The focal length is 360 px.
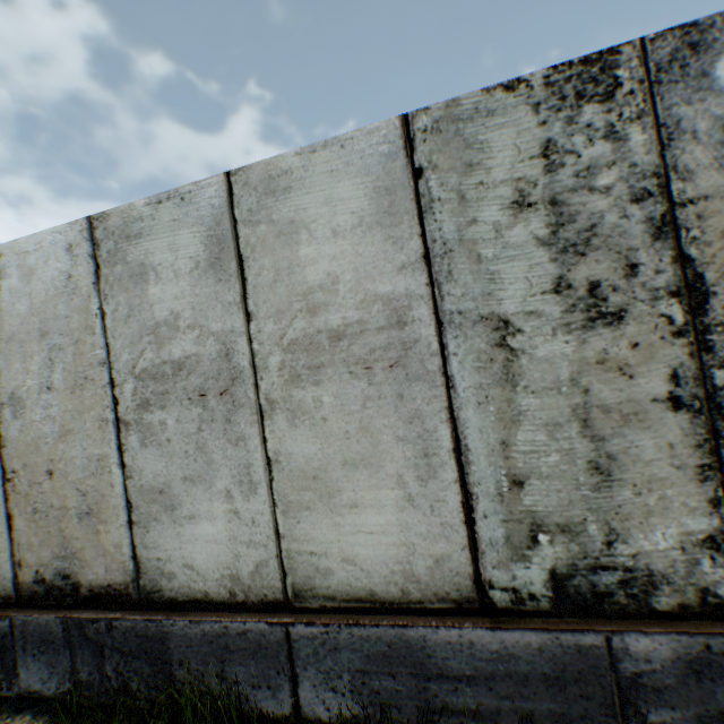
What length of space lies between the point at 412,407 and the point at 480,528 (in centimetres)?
78

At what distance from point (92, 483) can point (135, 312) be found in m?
1.35

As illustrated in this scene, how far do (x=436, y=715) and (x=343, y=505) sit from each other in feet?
4.21

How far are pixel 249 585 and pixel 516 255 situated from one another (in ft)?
8.80

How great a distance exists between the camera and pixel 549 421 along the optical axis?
6.49 ft

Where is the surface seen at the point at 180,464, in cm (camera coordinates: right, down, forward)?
(-129, 73, 256)

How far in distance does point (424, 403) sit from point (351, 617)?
4.63 feet

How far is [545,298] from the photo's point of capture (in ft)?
6.50

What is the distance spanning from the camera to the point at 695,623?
71.1 inches

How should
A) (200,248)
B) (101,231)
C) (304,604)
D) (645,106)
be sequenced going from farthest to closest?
(101,231) → (200,248) → (304,604) → (645,106)

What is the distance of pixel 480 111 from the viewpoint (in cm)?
206

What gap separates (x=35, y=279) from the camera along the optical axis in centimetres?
289

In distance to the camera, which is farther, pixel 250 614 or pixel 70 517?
pixel 70 517

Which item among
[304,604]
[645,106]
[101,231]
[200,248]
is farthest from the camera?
[101,231]

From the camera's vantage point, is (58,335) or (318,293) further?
(58,335)

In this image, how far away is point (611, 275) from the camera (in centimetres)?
190

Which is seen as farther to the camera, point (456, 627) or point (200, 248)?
point (200, 248)

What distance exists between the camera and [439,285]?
2.12 metres

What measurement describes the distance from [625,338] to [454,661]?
6.65 ft

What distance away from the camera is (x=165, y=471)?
2596 millimetres

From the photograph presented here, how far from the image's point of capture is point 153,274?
2.62m

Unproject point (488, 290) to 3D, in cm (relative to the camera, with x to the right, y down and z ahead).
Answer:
(72, -41, 205)

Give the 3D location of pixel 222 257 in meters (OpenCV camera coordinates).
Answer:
(-0.96, -0.72, 2.48)
